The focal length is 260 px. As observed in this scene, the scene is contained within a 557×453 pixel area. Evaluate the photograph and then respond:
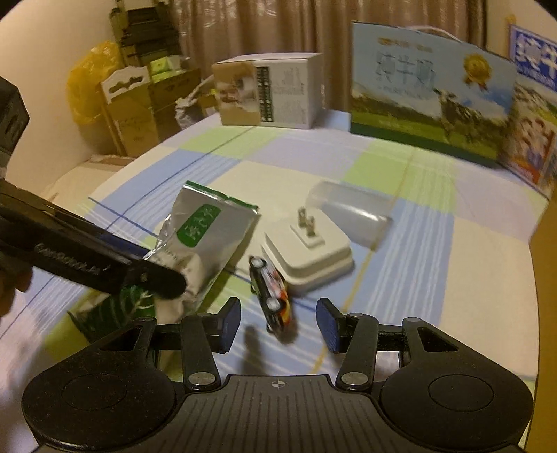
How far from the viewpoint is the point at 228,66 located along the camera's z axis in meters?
0.389

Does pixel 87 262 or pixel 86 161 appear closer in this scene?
pixel 87 262

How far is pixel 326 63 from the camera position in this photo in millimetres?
1052

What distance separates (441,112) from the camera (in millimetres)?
310

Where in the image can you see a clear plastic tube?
[348, 213]

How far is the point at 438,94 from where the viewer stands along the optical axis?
295mm

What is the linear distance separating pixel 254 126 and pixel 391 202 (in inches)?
11.84

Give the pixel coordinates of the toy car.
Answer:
[272,294]

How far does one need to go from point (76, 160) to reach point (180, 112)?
0.841m

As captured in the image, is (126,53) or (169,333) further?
(126,53)

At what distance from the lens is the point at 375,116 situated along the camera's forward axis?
1.200 feet

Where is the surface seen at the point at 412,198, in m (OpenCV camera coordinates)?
(0.154, -0.049, 0.264)

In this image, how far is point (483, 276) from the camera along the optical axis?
0.180 metres

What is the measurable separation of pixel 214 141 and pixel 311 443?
43.5cm

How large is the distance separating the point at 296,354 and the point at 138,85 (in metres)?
1.510

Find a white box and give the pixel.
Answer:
[272, 94]

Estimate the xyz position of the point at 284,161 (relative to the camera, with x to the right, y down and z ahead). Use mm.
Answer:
(11, -106, 336)

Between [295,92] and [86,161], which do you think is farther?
[86,161]

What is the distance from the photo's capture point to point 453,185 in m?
0.282

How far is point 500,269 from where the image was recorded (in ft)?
0.596
